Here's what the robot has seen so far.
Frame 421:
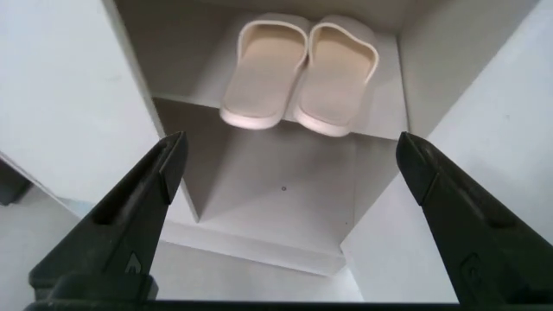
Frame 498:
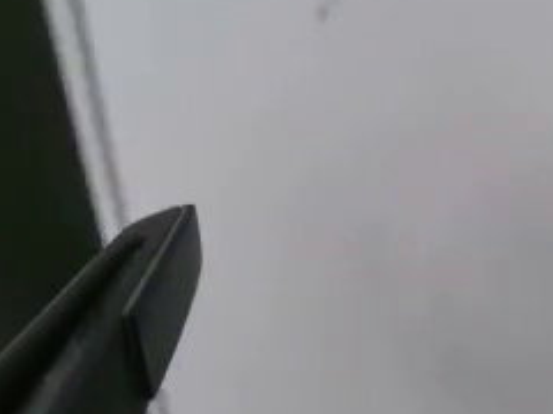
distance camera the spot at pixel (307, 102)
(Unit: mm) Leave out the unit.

318

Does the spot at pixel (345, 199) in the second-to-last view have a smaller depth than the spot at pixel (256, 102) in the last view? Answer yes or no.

no

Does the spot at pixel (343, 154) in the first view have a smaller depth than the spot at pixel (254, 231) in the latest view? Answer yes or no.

no

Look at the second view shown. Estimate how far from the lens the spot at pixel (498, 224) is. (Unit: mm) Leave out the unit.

305

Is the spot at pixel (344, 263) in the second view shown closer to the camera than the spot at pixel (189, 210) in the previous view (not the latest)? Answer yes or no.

yes

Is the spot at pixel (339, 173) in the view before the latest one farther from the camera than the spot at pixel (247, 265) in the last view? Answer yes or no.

yes

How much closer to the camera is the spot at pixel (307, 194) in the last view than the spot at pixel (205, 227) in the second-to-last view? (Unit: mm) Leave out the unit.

141

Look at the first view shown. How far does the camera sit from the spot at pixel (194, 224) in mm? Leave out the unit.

499

